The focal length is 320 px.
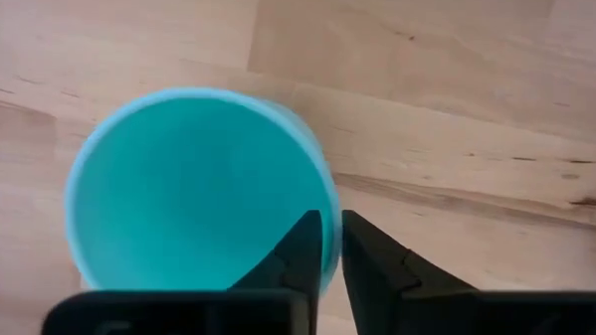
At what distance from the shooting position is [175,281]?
0.405 ft

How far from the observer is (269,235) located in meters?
0.162

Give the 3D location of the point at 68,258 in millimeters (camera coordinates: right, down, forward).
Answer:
(-145, 58, 206)

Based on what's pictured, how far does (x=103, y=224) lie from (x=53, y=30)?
0.436 ft

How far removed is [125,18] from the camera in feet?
0.574

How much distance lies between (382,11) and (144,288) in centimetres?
16.8

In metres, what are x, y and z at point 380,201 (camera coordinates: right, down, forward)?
(0.049, 0.020, 0.188)

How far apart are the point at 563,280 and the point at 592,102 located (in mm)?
107

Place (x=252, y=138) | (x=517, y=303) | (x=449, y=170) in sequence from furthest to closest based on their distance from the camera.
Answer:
(x=449, y=170)
(x=252, y=138)
(x=517, y=303)

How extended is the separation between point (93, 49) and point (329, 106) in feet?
0.442

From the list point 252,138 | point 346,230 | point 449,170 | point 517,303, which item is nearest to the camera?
point 517,303

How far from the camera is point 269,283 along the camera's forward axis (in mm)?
60

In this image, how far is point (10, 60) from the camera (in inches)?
7.19

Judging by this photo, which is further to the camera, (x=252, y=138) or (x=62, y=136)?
(x=62, y=136)

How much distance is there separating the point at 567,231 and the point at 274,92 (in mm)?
191

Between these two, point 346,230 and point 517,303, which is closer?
point 517,303

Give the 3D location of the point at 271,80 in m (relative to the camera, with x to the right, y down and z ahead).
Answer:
(-0.015, -0.048, 0.178)

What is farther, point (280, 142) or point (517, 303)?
point (280, 142)

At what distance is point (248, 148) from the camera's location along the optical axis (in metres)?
0.164

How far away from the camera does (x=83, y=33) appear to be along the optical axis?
178 millimetres

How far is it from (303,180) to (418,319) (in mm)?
113

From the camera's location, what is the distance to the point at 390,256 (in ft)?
0.236

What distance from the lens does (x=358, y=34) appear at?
6.73 inches
